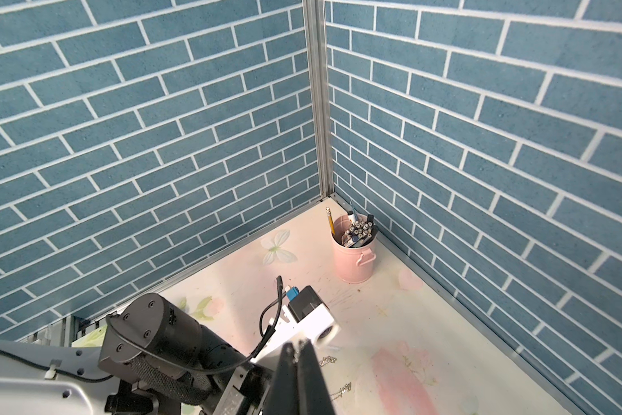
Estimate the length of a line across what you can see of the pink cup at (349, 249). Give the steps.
True span: about 7.4 cm
Endpoints: (334, 251), (371, 247)
Span in pixels = sqrt((371 - 334)^2 + (251 - 247)^2) = 37 px
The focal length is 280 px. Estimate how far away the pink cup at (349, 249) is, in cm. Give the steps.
Depth = focal length * true span / span in pixels = 280 * 7.4 / 37 = 56.0 cm
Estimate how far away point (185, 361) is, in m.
0.253
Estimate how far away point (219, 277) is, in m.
0.675
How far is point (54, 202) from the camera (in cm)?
51.6
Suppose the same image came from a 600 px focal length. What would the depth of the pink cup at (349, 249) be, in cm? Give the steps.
Depth = focal length * true span / span in pixels = 600 * 7.4 / 37 = 120.0 cm
